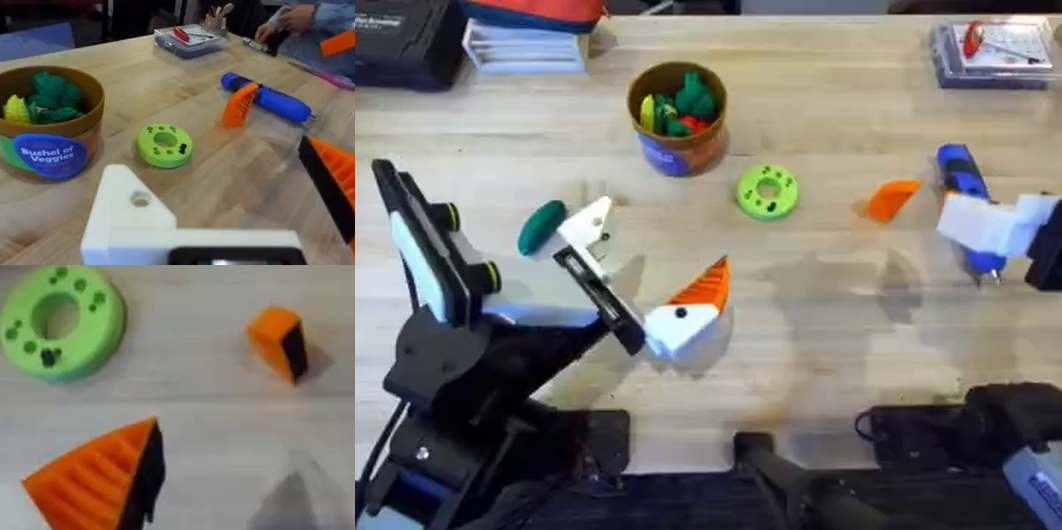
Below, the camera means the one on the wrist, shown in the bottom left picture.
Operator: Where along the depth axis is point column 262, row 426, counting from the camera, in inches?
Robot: 15.3 in
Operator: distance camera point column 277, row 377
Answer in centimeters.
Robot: 39.5 cm
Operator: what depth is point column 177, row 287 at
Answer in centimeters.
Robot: 43.4 cm
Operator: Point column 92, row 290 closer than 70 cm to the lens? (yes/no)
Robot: yes
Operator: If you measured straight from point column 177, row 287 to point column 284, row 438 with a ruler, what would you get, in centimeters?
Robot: 14.5 cm
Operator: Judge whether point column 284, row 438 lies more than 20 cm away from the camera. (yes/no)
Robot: yes
